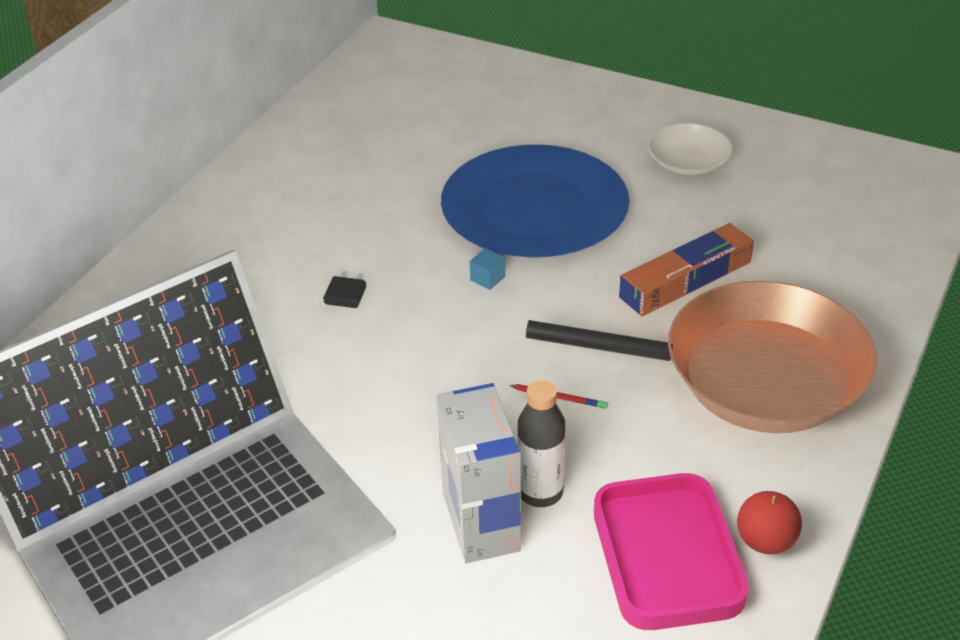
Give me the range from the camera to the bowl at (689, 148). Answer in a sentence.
Its depth is about 1.93 meters.
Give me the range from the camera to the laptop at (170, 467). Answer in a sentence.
Its depth is about 1.47 meters.
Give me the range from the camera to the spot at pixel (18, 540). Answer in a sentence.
Its depth is about 1.39 meters.
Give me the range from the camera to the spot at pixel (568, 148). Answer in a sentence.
Its depth is about 1.92 meters.
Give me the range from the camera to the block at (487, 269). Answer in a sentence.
Its depth is about 1.69 meters.
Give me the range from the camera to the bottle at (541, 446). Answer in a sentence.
Its depth is about 1.37 meters.
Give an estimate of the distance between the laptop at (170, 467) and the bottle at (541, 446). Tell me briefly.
Best guess: 0.42 meters.
